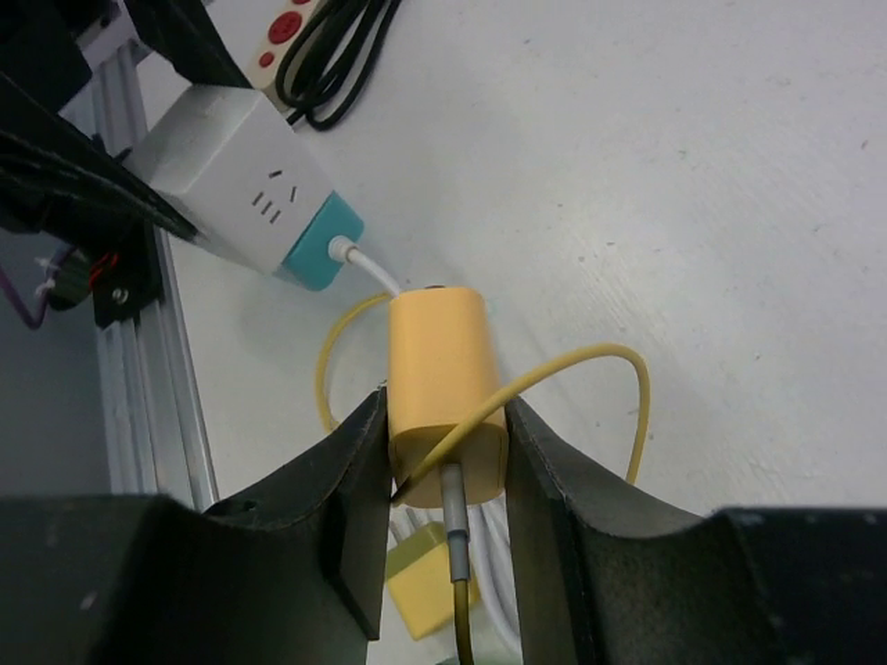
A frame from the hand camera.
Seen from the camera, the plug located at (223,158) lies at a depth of 22 cm.
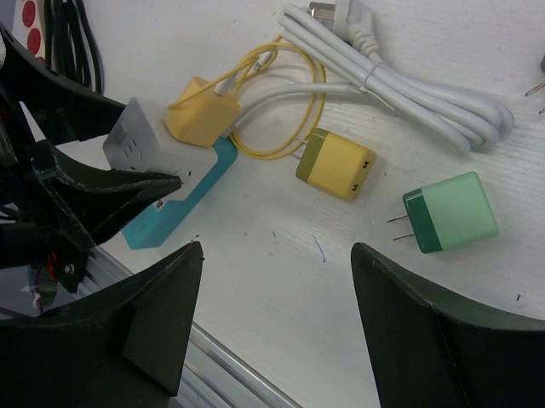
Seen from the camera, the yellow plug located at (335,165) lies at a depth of 24 cm.
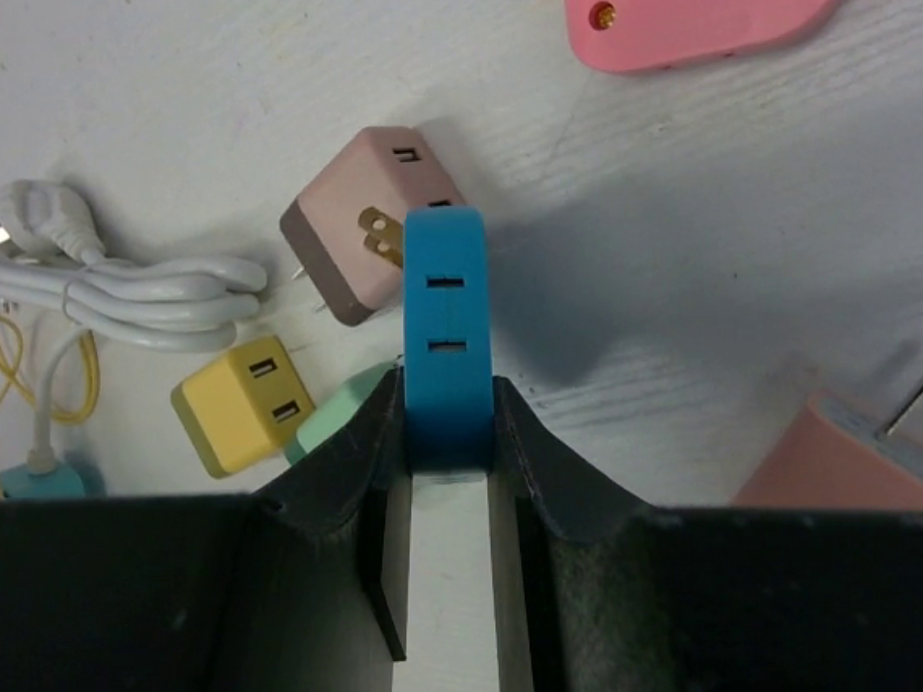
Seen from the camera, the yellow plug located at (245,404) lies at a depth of 22 cm.
